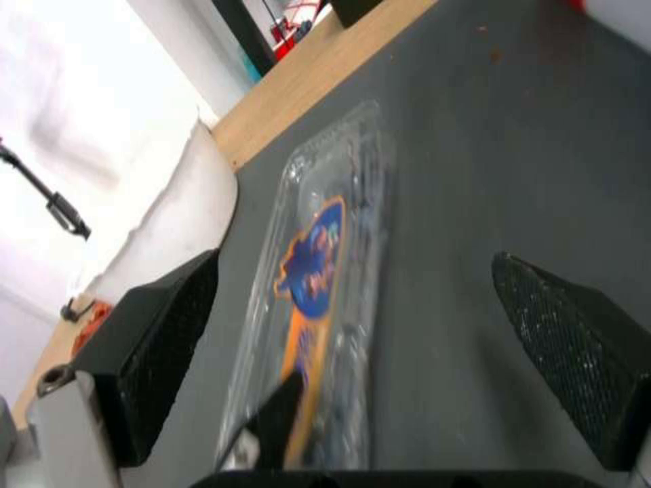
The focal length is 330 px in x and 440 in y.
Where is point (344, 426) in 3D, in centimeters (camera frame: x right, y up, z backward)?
(1.1, -7.5, -18.0)

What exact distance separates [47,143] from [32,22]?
21.6cm

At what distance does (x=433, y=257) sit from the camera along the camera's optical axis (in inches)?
7.89

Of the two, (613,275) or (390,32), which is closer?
(613,275)

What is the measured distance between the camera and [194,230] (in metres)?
0.354

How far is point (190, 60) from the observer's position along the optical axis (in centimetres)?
66.3

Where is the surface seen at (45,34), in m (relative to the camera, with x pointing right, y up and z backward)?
(-0.497, 0.284, -0.581)

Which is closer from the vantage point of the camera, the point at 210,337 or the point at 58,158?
the point at 210,337

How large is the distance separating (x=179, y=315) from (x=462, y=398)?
5.11 inches

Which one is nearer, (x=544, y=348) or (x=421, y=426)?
(x=544, y=348)

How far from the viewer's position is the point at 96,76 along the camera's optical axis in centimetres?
62.0

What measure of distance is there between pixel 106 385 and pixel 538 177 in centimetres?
20.6

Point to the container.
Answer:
[319, 298]

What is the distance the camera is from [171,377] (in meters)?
0.086

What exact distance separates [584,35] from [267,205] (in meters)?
0.285

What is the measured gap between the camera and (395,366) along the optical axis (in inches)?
7.21

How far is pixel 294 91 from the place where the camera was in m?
0.473

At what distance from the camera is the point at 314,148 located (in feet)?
1.121
